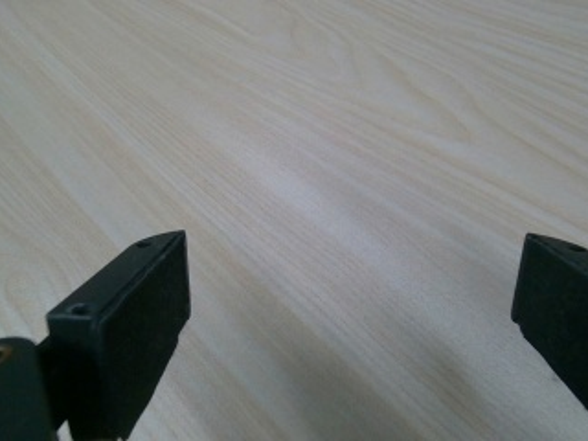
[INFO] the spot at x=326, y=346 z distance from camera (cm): 12.9
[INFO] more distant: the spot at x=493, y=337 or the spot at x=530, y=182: spot at x=530, y=182
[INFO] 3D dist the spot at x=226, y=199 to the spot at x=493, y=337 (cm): 10.9
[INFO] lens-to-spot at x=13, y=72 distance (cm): 22.1
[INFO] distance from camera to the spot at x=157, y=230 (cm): 15.9
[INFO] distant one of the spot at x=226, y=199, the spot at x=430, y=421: spot at x=226, y=199
